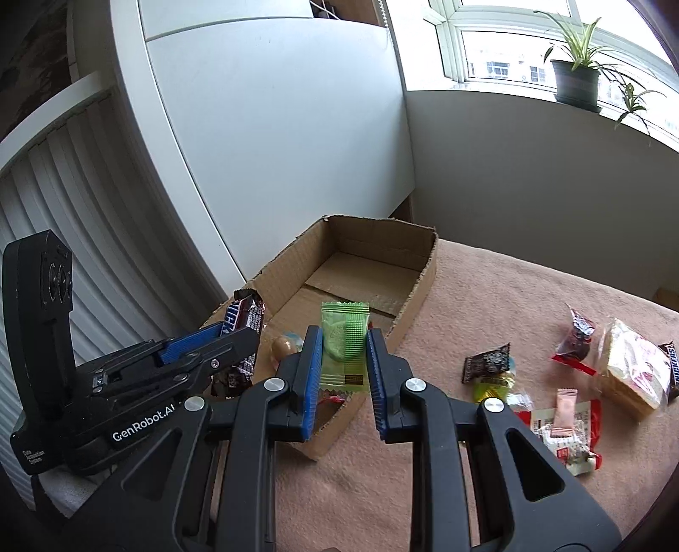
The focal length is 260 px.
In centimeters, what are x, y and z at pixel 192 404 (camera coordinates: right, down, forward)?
(-4.5, 4.2, 6.3)

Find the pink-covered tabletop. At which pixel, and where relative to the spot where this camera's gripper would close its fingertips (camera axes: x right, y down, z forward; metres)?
(487, 297), offset (0.166, -0.004, 0.134)

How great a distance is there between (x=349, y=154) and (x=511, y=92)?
1.508 ft

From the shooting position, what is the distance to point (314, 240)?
0.349 metres

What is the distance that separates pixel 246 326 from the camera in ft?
0.481

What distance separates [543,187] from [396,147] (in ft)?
1.380

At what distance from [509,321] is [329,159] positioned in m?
0.393

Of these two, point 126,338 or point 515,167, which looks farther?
point 515,167

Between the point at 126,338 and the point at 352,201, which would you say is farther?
the point at 352,201

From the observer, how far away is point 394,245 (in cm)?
32.1

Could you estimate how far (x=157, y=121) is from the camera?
0.201m

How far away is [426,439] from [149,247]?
446mm

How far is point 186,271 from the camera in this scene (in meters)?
0.406

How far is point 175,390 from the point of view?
8.3cm

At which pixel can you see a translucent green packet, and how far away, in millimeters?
(344, 344), 113 millimeters

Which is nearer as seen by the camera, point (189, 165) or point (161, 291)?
point (189, 165)

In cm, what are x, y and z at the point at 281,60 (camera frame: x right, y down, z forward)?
(-9.0, -32.1, 30.2)

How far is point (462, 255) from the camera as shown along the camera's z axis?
322 millimetres

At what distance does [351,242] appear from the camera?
36.2cm
